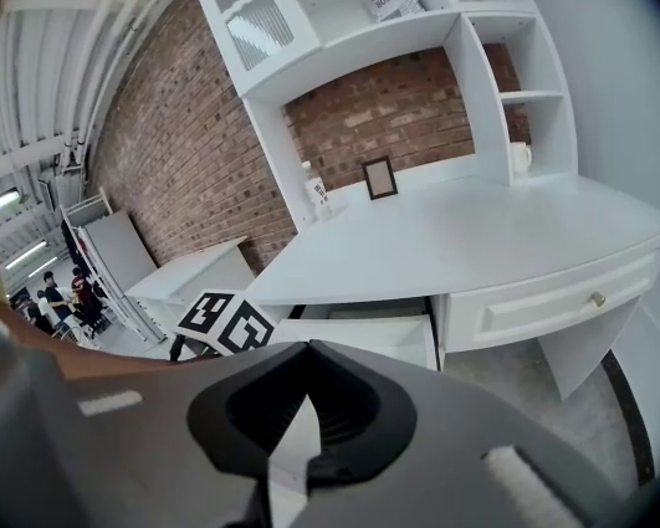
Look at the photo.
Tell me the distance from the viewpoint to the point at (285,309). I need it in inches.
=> 20.3 in or so.
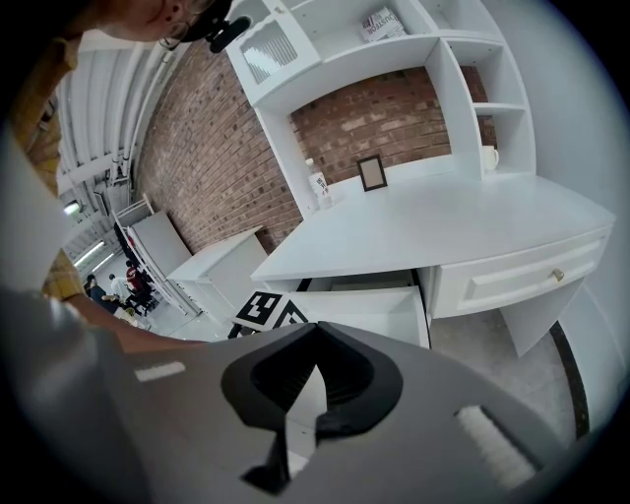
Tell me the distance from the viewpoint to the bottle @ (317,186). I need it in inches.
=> 23.2 in or so.
